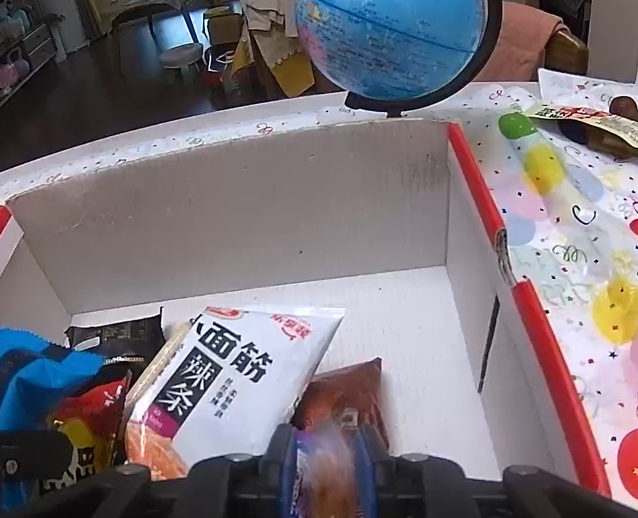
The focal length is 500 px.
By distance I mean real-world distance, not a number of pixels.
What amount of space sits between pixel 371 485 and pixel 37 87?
14.059ft

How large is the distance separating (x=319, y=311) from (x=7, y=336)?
0.458 ft

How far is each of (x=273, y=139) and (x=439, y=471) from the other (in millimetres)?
214

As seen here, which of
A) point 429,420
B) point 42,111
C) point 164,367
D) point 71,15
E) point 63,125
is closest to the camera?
point 164,367

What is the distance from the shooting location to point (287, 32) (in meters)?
1.74

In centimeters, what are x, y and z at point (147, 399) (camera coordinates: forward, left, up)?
(17.8, 6.6, -5.2)

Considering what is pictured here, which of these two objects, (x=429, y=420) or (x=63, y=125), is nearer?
(x=429, y=420)

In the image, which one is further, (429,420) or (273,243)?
(273,243)

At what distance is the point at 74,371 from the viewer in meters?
0.17

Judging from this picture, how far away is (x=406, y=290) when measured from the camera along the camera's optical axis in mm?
316

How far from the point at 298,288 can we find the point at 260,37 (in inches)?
66.96

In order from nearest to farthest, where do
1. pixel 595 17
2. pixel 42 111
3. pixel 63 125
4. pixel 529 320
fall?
pixel 529 320 → pixel 595 17 → pixel 63 125 → pixel 42 111

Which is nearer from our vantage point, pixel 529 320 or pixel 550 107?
pixel 529 320

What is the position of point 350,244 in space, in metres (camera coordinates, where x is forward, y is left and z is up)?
(0.314, -0.020, 0.009)

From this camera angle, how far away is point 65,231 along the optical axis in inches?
11.55

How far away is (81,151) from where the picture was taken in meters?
0.56

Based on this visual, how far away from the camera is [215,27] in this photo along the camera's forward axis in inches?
112.76

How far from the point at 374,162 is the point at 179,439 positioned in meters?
0.18

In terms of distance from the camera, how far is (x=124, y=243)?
0.30 metres

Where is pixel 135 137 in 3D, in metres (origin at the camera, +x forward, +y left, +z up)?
(0.552, 0.215, 0.148)

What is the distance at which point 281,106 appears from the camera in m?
0.55

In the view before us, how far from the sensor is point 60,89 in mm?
3216

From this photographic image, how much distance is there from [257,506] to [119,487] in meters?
0.03
